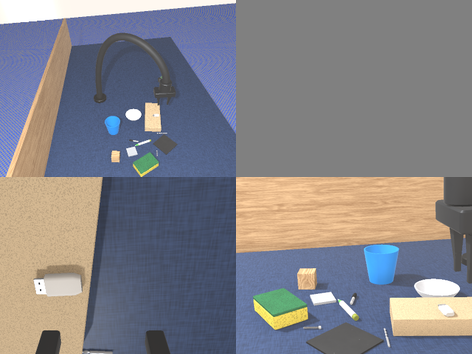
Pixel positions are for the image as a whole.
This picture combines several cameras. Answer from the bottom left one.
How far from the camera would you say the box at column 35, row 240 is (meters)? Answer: Around 0.186m.
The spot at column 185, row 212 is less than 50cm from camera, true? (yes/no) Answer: Yes.
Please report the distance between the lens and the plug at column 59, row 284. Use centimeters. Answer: Around 19.3cm.
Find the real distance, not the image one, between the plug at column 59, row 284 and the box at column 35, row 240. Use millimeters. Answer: Around 40mm.
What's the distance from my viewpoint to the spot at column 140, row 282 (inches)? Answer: Around 9.6in.
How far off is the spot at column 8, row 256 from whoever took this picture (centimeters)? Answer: Around 19.0cm.
